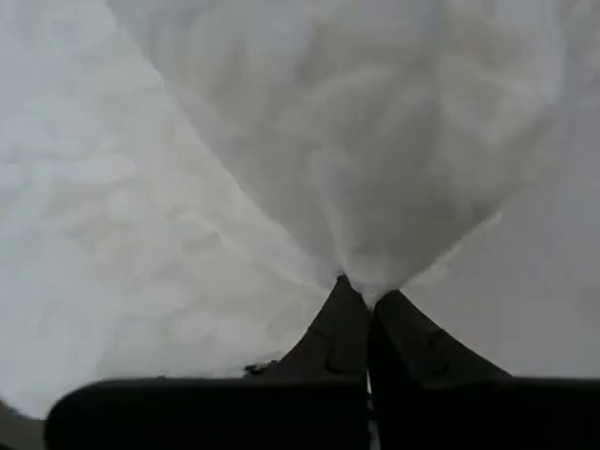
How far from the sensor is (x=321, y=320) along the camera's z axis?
0.250 ft

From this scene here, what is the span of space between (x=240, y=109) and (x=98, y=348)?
141mm

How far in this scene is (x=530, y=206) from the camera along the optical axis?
156 mm

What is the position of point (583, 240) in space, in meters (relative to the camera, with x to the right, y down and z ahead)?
(0.114, 0.006, 0.154)

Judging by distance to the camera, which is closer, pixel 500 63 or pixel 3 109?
pixel 500 63

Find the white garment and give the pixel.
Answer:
(358, 269)

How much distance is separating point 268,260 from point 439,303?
8.0cm

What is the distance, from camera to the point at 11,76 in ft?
0.632

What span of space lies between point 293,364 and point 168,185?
0.145m

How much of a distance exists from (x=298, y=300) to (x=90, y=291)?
0.348 ft

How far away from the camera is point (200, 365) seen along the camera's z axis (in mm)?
197

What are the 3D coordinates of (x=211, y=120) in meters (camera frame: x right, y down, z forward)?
(-0.037, -0.044, 0.174)

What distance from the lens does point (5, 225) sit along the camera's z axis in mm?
210

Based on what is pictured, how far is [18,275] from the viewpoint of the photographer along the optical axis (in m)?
0.214

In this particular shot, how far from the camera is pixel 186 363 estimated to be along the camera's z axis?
199mm

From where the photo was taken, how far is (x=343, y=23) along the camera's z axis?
14.8 centimetres
